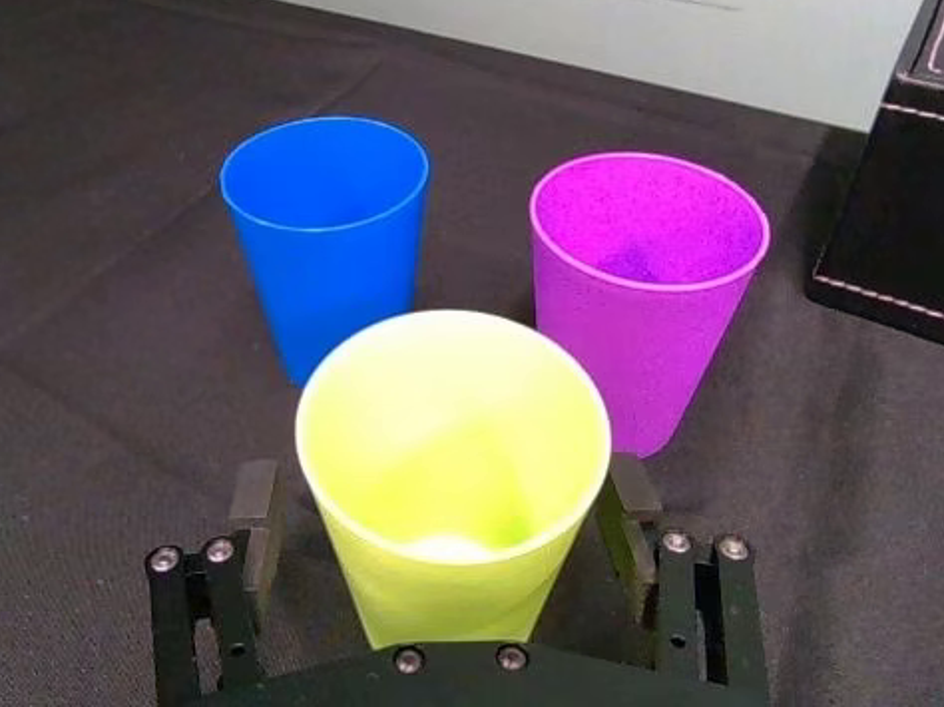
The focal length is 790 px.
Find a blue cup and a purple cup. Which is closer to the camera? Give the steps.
Blue cup: at (323, 190), depth ~ 27.9 cm
Purple cup: at (650, 243), depth ~ 25.2 cm
Comparison: 25.2 < 27.9
Closer: purple cup
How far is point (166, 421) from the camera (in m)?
0.267
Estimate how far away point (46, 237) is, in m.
0.352
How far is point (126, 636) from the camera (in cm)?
20.8
